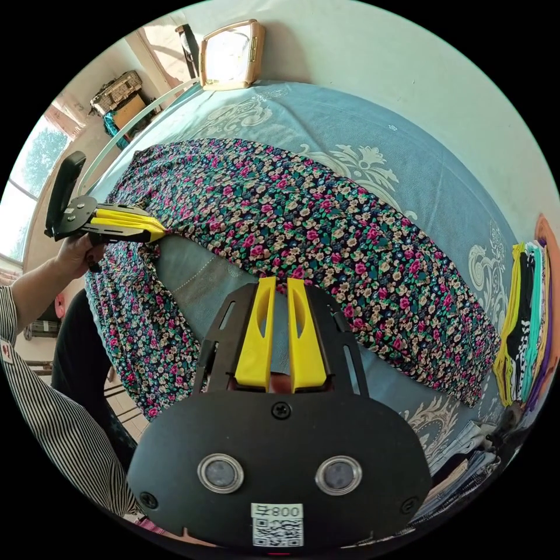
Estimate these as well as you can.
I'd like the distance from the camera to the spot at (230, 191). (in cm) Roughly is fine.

22 cm

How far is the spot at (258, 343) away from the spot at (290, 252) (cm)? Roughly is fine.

14 cm

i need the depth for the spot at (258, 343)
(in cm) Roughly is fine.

7 cm

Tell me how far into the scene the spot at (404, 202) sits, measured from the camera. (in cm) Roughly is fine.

20 cm

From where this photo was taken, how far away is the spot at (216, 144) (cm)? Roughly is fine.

25 cm

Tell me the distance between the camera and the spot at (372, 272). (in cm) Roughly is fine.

18 cm

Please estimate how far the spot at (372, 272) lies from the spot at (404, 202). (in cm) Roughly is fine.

15 cm

